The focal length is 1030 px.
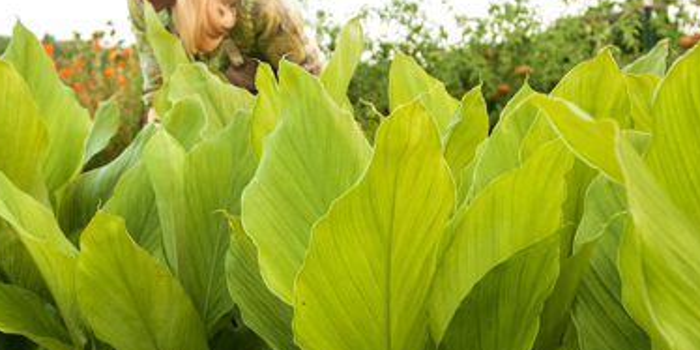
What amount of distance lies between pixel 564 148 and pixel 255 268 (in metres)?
0.54

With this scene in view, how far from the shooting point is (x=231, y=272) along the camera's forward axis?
4.68 feet

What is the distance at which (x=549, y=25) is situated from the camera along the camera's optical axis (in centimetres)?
504

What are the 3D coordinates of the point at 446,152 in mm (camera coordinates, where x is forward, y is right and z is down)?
(1582, 146, -33)

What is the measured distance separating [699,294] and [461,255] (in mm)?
429

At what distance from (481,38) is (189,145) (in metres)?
3.15

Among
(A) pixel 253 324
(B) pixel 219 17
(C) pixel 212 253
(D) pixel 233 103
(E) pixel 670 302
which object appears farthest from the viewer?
(B) pixel 219 17

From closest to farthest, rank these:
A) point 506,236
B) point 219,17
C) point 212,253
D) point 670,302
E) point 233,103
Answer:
point 670,302 < point 506,236 < point 212,253 < point 233,103 < point 219,17

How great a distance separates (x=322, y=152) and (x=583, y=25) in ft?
12.9

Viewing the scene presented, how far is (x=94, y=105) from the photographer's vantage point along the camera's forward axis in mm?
6405

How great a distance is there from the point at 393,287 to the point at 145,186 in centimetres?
92

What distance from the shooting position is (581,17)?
4963 millimetres

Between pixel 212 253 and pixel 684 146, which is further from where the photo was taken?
pixel 212 253

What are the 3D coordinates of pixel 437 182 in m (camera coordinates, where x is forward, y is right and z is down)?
(1.01, 0.08, 0.01)

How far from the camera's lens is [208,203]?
166cm

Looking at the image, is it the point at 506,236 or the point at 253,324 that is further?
the point at 253,324

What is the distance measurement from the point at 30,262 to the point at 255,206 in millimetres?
882

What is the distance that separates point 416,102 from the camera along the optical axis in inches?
37.5

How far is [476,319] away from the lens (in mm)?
1133

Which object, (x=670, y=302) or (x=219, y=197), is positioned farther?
(x=219, y=197)

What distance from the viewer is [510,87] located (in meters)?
4.63

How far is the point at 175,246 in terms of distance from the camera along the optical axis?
65.4 inches

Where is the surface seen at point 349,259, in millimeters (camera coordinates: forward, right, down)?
(1032, -1, 84)
